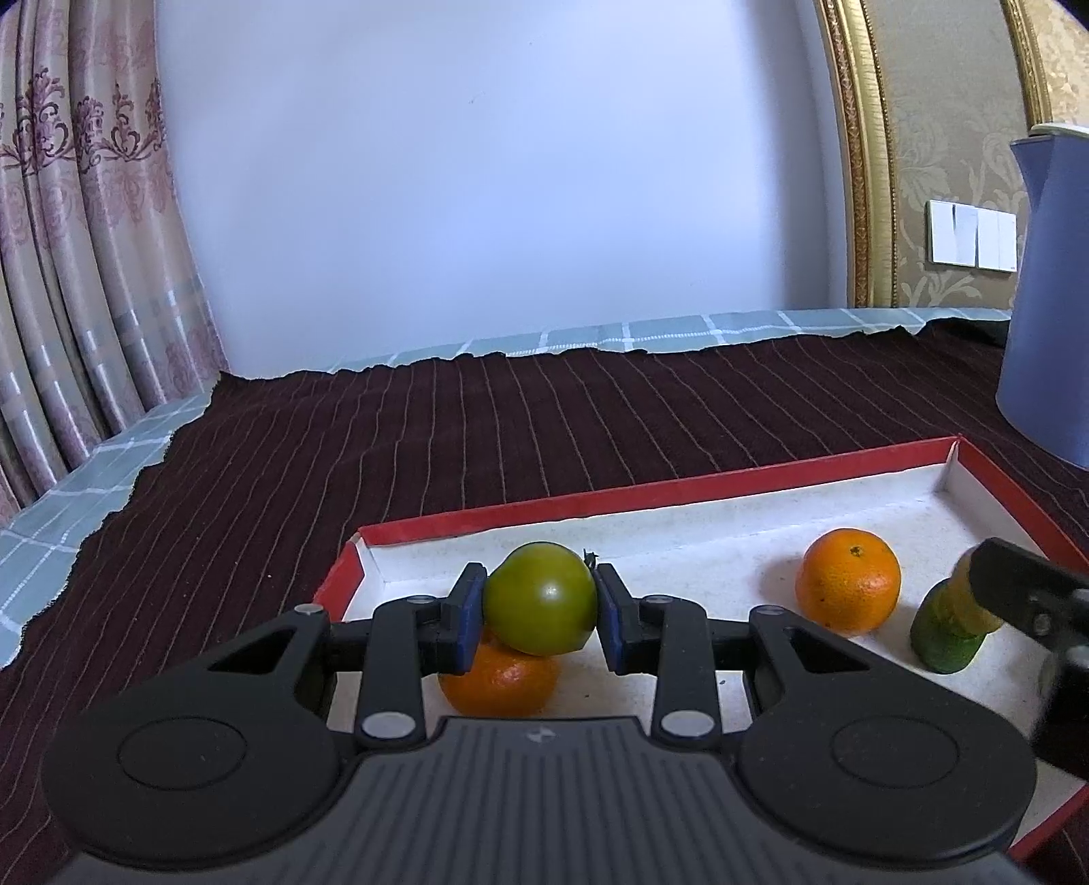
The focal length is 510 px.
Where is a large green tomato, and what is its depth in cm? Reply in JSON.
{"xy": [538, 597], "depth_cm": 13.0}
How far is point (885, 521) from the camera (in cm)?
21.1
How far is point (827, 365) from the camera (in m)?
0.375
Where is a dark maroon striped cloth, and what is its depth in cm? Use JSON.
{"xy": [229, 533], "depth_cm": 29.9}
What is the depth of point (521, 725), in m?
0.061
